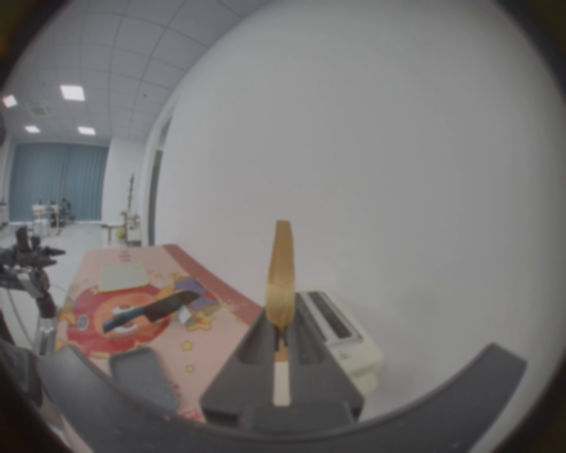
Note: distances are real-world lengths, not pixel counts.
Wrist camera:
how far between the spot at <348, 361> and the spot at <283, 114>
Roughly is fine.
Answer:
Around 581 millimeters, point to point.
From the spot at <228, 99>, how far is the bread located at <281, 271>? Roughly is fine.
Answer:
That's roughly 882 millimeters.
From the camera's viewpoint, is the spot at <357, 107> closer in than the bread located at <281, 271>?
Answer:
no
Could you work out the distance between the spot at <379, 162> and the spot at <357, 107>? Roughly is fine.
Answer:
155 millimeters or so.
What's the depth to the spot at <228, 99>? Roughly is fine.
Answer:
About 599 millimeters.
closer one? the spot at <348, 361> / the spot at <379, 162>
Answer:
The spot at <348, 361> is nearer the lens.
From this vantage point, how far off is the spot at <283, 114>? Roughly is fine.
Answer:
Approximately 411 millimeters.
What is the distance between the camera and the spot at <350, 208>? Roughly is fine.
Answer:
It's about 316 millimeters away.
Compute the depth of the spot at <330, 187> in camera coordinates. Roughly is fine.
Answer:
Estimated at 341 millimeters.
